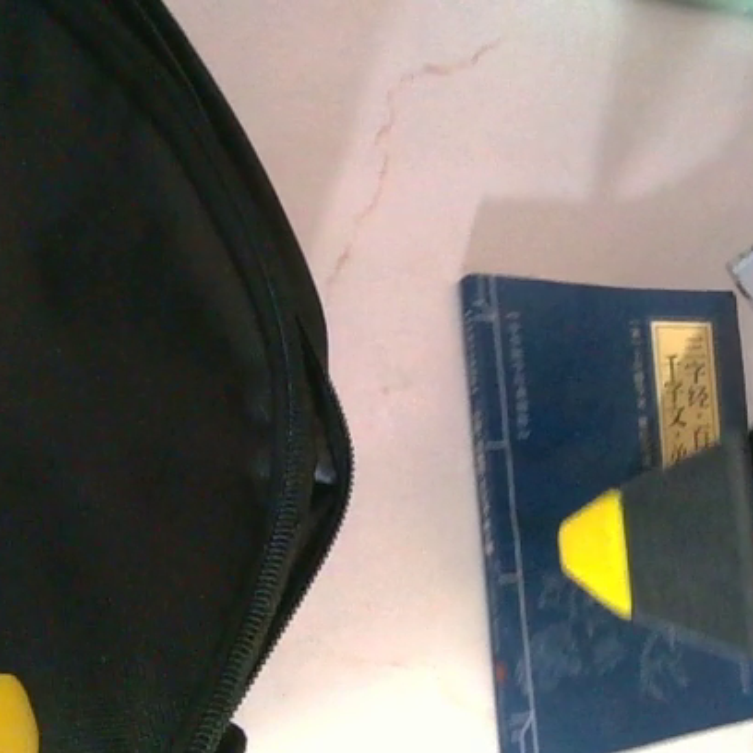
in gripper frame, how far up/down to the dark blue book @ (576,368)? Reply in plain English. Move 2.8 cm down.
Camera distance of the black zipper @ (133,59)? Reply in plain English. I'd say 18.6 cm.
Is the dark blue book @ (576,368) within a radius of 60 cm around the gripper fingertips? Yes
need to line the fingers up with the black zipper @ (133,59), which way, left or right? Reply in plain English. My answer: left.
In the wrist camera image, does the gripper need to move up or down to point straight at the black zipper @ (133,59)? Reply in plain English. Up, in its own frame.
